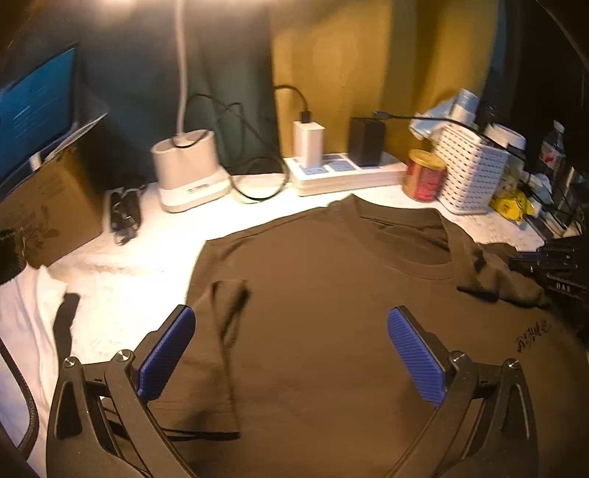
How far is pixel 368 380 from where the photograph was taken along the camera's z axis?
0.418 ft

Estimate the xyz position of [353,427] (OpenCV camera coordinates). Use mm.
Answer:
(38, 116, 104)

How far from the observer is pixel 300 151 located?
0.279m

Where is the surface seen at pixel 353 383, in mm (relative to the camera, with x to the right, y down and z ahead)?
(41, 93, 127)

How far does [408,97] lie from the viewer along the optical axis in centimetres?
27.2

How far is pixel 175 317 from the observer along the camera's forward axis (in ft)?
0.294

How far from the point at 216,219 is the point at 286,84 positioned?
195 mm

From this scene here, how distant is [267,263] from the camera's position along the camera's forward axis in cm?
20.2

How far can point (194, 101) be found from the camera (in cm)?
23.4

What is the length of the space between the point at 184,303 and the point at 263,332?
6.9 cm

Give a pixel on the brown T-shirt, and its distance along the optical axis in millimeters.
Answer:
(324, 294), 179 millimeters

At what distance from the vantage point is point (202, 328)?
0.460 feet

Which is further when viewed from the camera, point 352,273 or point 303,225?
point 303,225

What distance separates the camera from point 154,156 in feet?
0.804

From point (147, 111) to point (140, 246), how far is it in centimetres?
18.7

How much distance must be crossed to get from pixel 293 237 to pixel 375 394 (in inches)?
6.31

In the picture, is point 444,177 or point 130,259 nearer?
point 130,259

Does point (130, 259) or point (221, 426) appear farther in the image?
point (130, 259)
